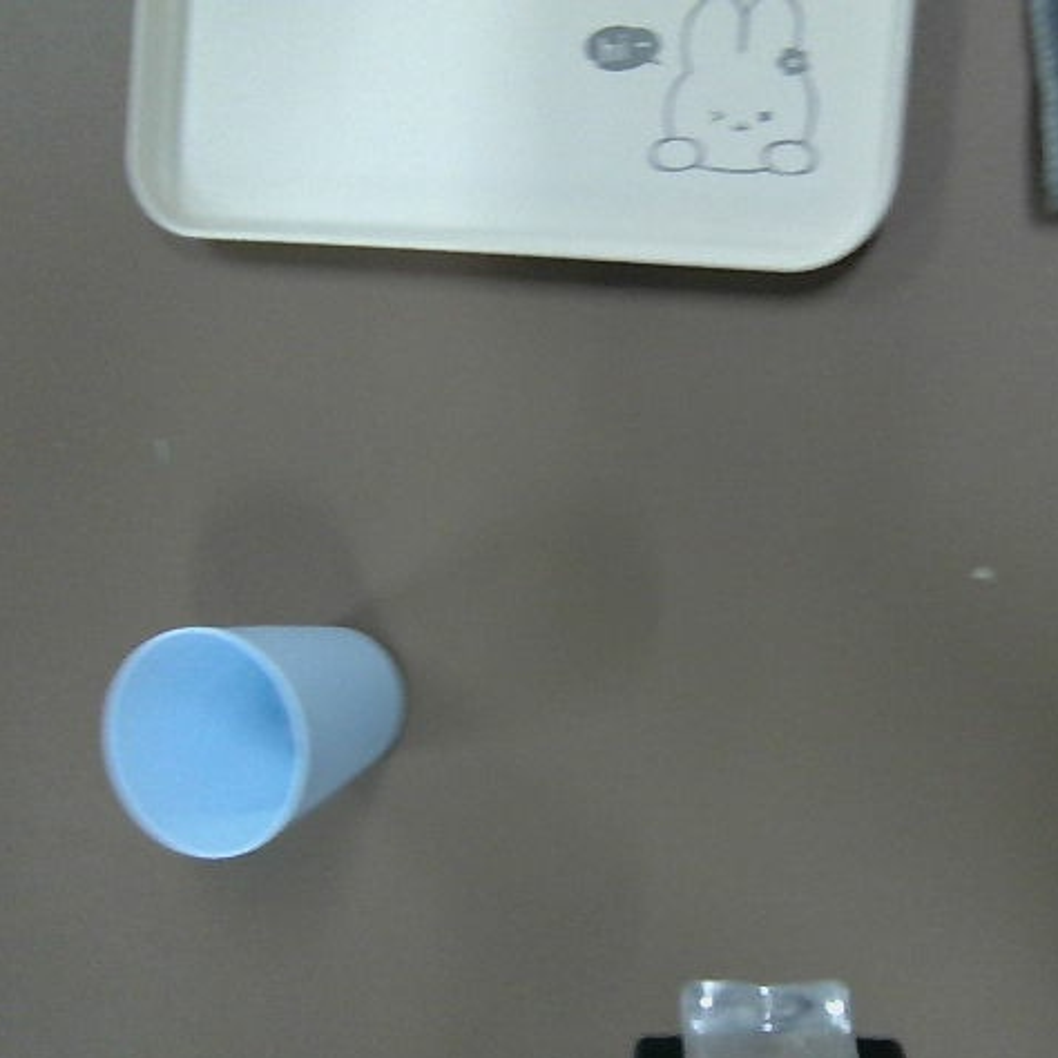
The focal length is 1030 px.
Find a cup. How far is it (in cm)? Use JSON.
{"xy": [233, 726], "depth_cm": 39.2}
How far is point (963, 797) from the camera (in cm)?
35.6
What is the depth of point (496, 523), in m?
0.397
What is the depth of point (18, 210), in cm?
44.9
